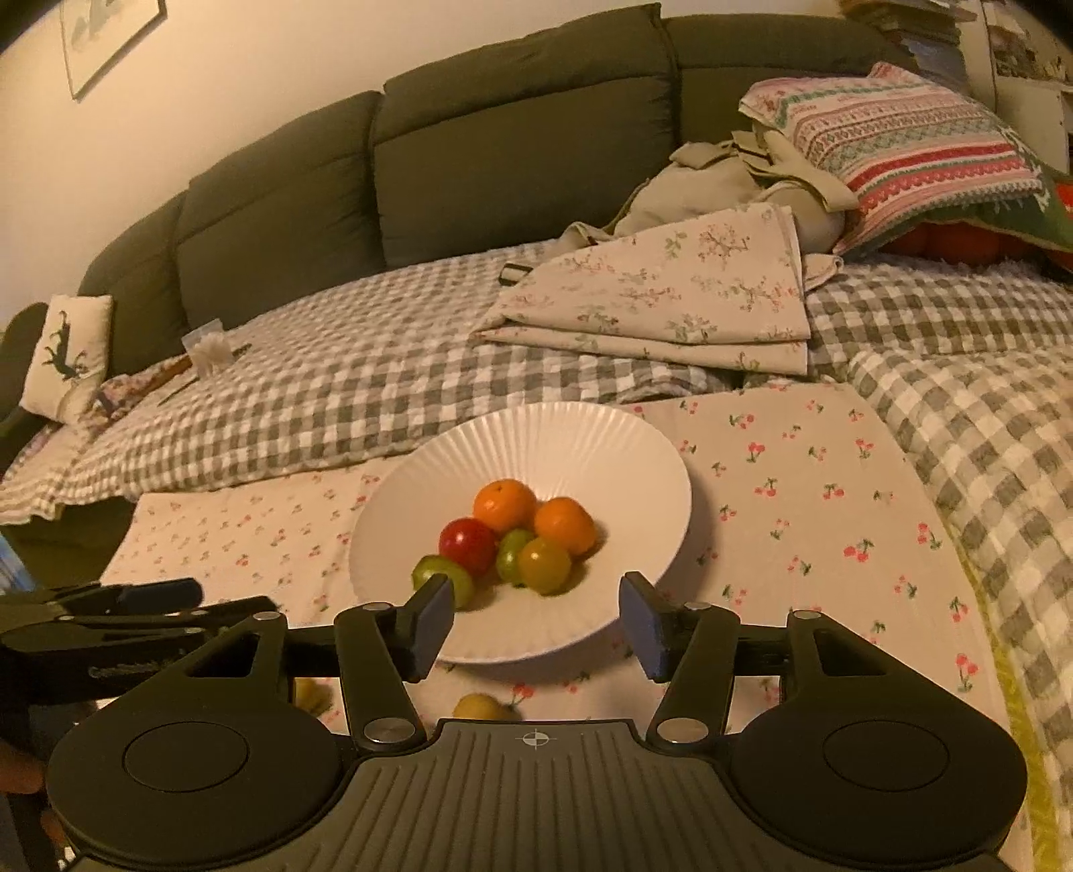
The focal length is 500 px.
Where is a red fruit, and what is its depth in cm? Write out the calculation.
Position in the image: (467, 543)
Endpoints: (444, 528), (494, 560)
Size in pixels = sqrt((494 - 444)^2 + (560 - 528)^2) = 59 px
Real size: about 3.5 cm
Depth = focal length * real size / size in pixels = 500 * 3.5 / 59 = 29.7 cm
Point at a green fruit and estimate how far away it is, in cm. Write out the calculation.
Position in the image: (516, 540)
Endpoints: (504, 580), (520, 529)
Size in pixels = sqrt((520 - 504)^2 + (580 - 529)^2) = 53 px
Real size: about 3.2 cm
Depth = focal length * real size / size in pixels = 500 * 3.2 / 53 = 30.2 cm
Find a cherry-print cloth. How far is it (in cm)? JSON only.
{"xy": [810, 507], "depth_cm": 26.8}
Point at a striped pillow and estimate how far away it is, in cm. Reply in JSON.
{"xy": [911, 146], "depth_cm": 34.0}
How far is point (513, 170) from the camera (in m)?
0.76
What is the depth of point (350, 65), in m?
0.85
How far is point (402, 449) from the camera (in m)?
0.43
